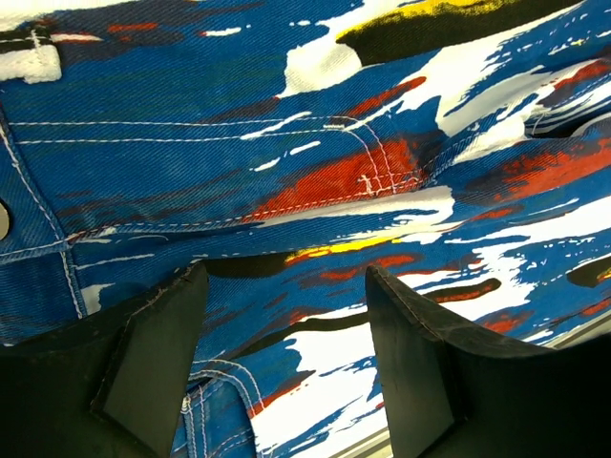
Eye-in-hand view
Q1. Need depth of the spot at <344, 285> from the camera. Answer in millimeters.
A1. About 205 millimeters.

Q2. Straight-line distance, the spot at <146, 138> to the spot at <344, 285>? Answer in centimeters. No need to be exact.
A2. About 12 centimeters.

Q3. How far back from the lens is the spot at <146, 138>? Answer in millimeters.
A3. About 133 millimeters.

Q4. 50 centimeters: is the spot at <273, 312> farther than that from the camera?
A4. No.

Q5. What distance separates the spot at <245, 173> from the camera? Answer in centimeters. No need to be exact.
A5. About 15 centimeters.

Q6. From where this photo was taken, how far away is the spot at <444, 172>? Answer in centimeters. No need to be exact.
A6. About 19 centimeters.

